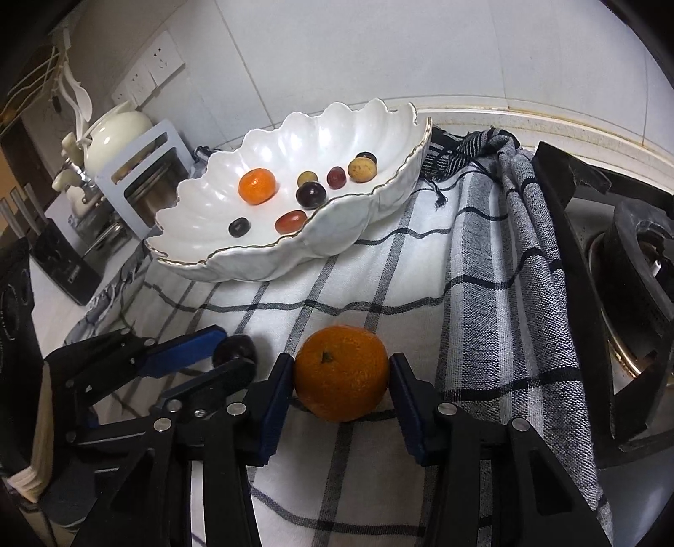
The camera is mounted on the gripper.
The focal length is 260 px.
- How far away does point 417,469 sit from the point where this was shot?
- 3.8 inches.
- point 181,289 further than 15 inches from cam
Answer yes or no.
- No.
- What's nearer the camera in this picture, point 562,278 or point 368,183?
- Point 562,278.
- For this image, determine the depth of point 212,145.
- 15.3 inches.
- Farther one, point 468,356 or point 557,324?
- Point 468,356.
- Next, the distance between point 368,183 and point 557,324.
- 8.0 inches.
